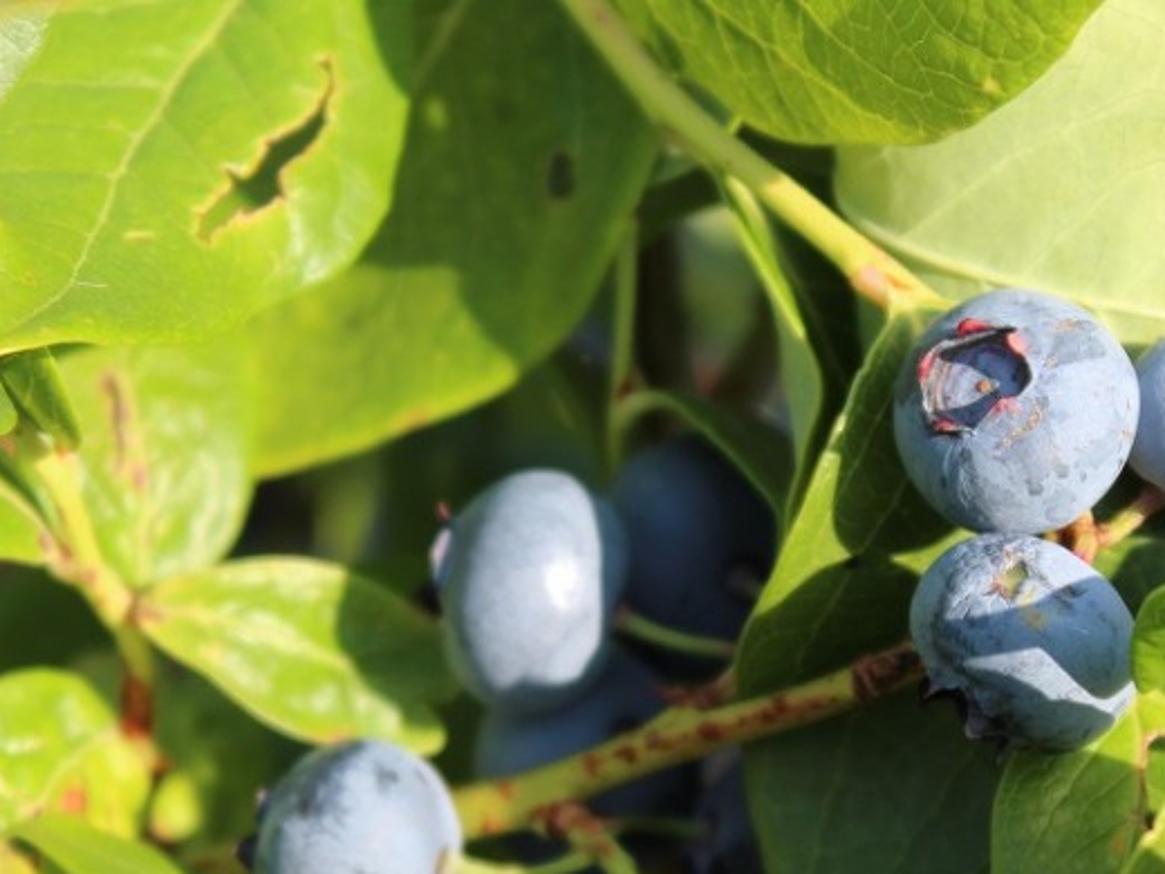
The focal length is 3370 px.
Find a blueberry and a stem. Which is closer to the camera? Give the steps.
Blueberry: at (1016, 413), depth ≈ 19.7 cm
Stem: at (677, 742), depth ≈ 22.1 cm
Comparison: 19.7 < 22.1
Closer to the camera: blueberry
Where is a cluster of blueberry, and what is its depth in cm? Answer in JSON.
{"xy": [543, 709], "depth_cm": 23.4}
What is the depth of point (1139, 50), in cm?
21.8
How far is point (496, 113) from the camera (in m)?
0.240
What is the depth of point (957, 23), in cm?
20.2
